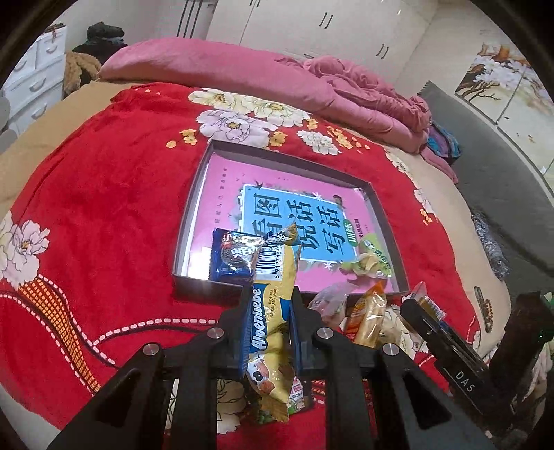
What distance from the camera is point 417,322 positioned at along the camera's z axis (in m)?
0.143

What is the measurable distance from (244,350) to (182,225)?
163mm

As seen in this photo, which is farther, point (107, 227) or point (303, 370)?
point (107, 227)

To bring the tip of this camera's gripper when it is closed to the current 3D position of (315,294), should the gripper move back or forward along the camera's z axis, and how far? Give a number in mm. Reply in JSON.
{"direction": "forward", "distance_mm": 76}

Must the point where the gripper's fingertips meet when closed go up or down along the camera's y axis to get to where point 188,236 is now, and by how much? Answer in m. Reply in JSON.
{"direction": "up", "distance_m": 0.036}

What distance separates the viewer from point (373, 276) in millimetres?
262

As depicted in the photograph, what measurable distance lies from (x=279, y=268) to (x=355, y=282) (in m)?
0.198

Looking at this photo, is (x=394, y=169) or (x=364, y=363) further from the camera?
(x=394, y=169)

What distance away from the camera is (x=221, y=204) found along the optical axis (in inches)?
10.58

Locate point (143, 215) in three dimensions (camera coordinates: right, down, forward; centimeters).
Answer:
(-15.4, -2.6, 21.9)

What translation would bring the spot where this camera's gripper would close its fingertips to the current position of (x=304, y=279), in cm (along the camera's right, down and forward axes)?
(3.7, 1.5, 11.7)

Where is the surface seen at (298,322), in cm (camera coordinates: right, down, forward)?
(1.1, 3.8, 8.9)

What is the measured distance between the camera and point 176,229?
226 millimetres

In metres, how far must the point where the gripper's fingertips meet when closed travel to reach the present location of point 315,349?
0.059

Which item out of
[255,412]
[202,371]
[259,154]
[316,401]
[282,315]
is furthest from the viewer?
[259,154]

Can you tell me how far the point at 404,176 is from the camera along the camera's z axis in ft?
1.679

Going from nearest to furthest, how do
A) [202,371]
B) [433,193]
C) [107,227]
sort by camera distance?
1. [202,371]
2. [107,227]
3. [433,193]

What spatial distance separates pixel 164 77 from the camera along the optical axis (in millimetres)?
425

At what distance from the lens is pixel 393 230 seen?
0.364 meters

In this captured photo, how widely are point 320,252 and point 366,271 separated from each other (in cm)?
6.6

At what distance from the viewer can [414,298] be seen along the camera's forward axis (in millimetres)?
162

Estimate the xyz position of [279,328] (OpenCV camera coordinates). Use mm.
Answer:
(3, 45, 99)

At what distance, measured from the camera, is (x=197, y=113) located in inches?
14.19

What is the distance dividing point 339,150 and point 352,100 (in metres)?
0.348

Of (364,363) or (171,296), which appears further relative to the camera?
(171,296)

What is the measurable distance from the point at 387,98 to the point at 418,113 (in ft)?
0.624

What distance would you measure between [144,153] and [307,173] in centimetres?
27.5
